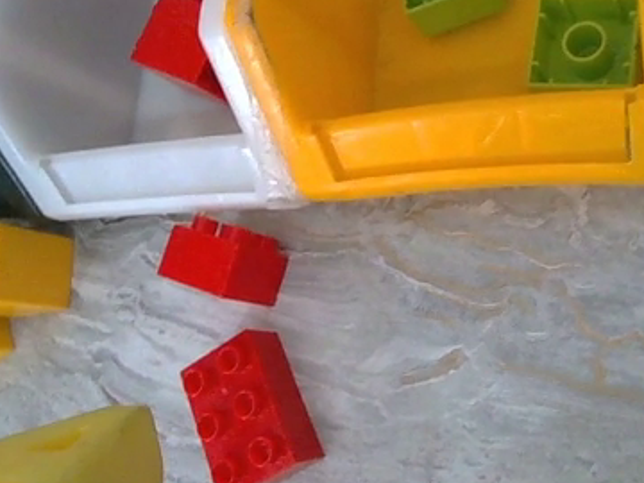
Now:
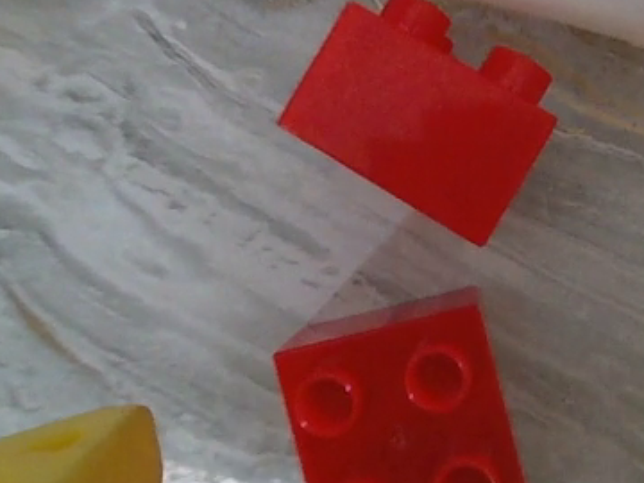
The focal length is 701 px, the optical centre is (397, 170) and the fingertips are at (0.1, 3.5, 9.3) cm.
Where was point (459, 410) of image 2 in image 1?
[237, 371]
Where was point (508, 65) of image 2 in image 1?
[230, 231]
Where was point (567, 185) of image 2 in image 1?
[305, 275]
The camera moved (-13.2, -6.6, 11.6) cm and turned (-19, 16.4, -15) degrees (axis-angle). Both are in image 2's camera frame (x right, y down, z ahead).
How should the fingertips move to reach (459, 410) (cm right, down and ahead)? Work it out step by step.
Match in image 1: (237, 371)
Lens distortion: small
Without the rotation = (237, 371) rotated by (19, -16.4, 15) degrees = (-8, 63)
Disparity in x = -8 − 459 = -467 px
Pixels from centre = -8 − 397 = -405 px
Depth = (focal length × move right − pixels from centre × move ahead) ÷ disparity = (701 × (-13.2) − (-405) × 11.6) ÷ (-467) = (-9253.2 − (-4698)) ÷ (-467) = -4555.2 ÷ (-467) = 9.8 cm
Right of the camera = (x − centre x) × depth ÷ focal length = (459 − 397) × 9.8 ÷ 701 = 0.9 cm
Down from the camera = (y − centre y) × depth ÷ focal length = (410 − 170) × 9.8 ÷ 701 = 3.4 cm
From the fingertips = (right, down, depth) − fingertips = (0.9, 3.4, 9.8) − (0.1, 3.5, 9.3) = (0.8, -0.1, 0.5) cm
Between the fingers? yes
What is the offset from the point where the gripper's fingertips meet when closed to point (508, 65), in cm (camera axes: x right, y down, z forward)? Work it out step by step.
Match in image 1: (230, 231)
Lens distortion: small
Without the rotation = (230, 231) rotated by (19, -16.4, 15) degrees = (5, -95)
Disparity in x = 5 − 508 = -503 px
Pixels from centre = 5 − 397 = -392 px
Depth = (focal length × move right − pixels from centre × move ahead) ÷ disparity = (701 × (-13.2) − (-392) × 11.6) ÷ (-503) = (-9253.2 − (-4547.2)) ÷ (-503) = -4706 ÷ (-503) = 9.4 cm
Right of the camera = (x − centre x) × depth ÷ focal length = (508 − 397) × 9.4 ÷ 701 = 1.5 cm
Down from the camera = (y − centre y) × depth ÷ focal length = (65 − 170) × 9.4 ÷ 701 = -1.4 cm
From the fingertips = (right, down, depth) − fingertips = (1.5, -1.4, 9.4) − (0.1, 3.5, 9.3) = (1.4, -4.9, 0.1) cm
Between the fingers? no
